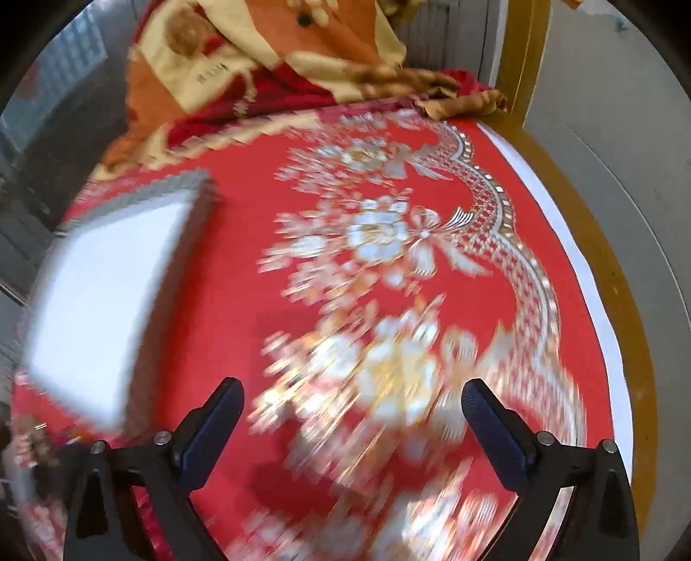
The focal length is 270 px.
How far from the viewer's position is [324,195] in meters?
0.229

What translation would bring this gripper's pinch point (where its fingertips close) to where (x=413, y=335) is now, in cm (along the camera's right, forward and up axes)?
(4.0, 3.6, 1.8)

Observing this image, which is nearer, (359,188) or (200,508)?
(200,508)

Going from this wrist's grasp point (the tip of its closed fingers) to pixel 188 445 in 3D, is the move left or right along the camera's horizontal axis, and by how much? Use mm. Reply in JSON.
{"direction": "left", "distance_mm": 51}

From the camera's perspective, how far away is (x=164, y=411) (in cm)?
14.9

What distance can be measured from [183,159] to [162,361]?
31.4cm

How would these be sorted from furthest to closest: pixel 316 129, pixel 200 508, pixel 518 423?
1. pixel 316 129
2. pixel 200 508
3. pixel 518 423

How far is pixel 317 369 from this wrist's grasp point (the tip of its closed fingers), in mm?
37

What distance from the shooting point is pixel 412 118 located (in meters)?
0.298

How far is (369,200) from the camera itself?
22.2cm

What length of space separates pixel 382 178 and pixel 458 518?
0.281 m

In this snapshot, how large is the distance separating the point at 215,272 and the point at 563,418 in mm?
289

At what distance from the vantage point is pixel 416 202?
0.218 metres

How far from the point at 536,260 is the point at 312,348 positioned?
19.5cm

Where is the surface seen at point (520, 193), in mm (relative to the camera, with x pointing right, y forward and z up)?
(183, 221, 121)

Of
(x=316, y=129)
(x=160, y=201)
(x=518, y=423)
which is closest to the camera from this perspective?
(x=518, y=423)

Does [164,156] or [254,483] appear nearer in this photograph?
[254,483]

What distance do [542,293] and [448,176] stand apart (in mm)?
147

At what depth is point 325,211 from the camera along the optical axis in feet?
0.718

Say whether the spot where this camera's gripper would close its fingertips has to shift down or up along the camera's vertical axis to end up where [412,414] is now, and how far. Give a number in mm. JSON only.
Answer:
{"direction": "down", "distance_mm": 26}

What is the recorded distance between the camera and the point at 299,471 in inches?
5.20

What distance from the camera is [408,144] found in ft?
0.866

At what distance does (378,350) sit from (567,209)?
0.270 m

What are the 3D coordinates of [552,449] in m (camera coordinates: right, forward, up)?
(0.063, 0.055, -0.044)

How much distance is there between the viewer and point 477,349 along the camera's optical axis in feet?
0.515

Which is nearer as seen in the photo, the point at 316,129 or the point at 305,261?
the point at 305,261

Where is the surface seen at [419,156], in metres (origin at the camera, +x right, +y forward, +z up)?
(0.078, 0.252, 0.165)
